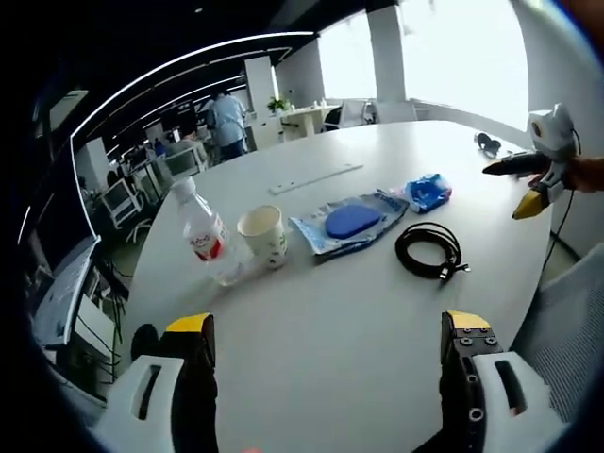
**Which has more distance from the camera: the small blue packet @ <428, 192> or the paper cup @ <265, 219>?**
small blue packet

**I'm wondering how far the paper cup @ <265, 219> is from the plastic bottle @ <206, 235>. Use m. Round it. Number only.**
0.10

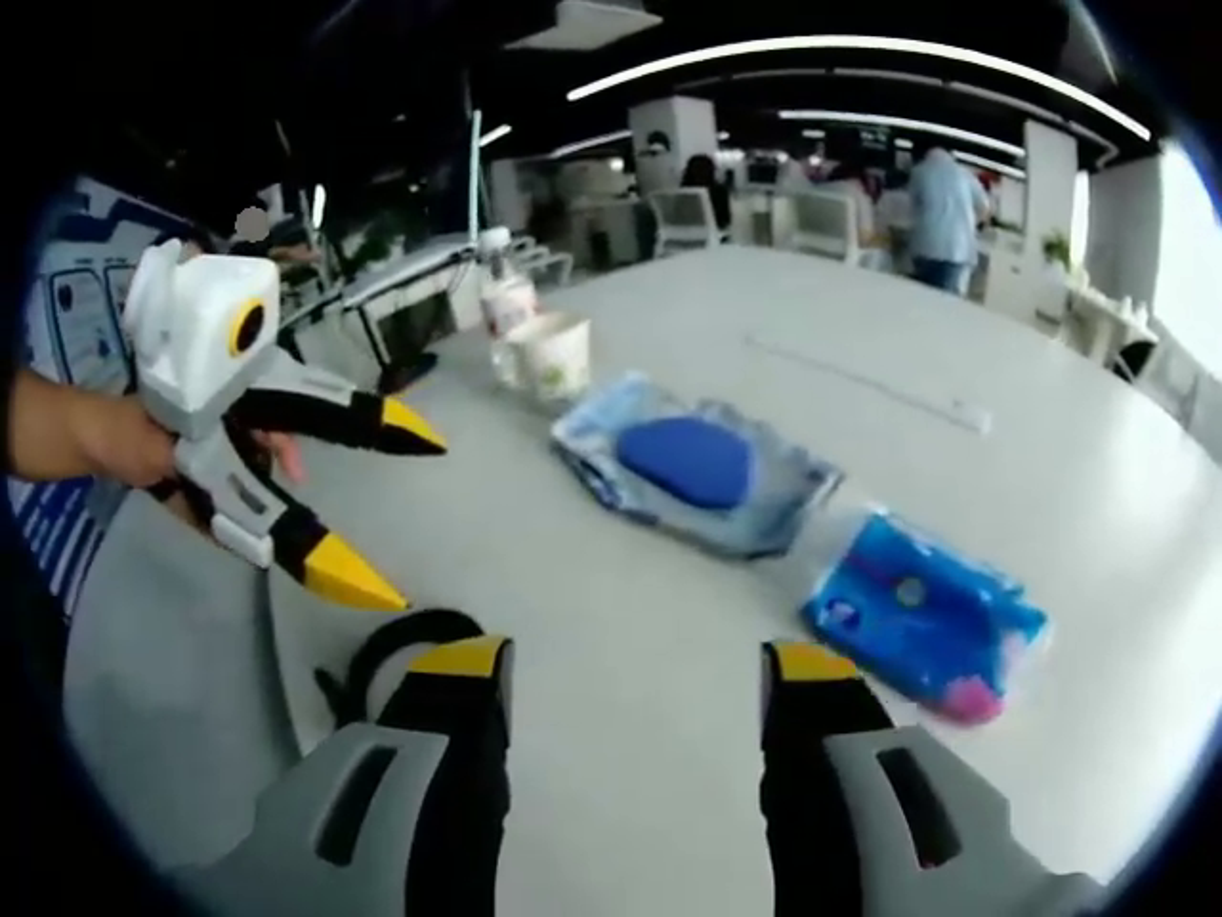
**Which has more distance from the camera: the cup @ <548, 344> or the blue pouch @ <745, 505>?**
cup

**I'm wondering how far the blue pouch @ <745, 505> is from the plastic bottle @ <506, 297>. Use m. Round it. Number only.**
0.29

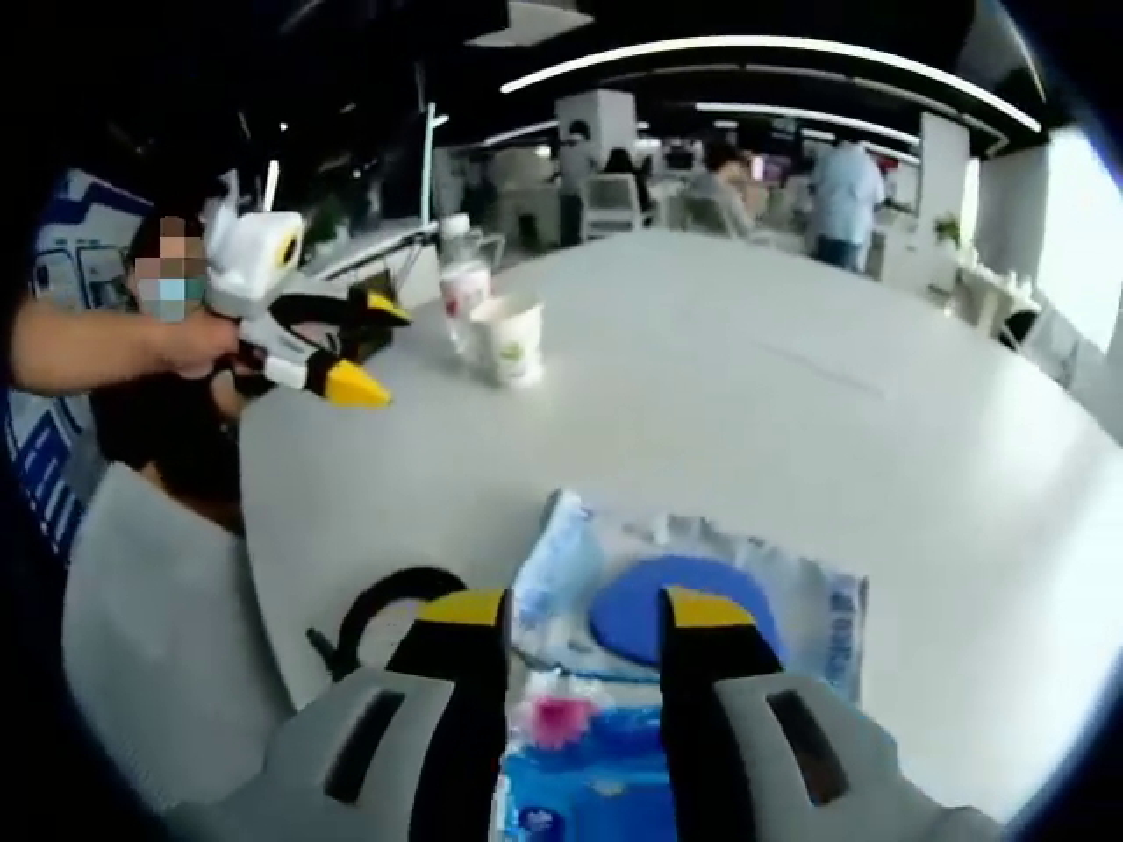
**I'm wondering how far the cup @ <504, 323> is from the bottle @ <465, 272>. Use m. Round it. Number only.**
0.09

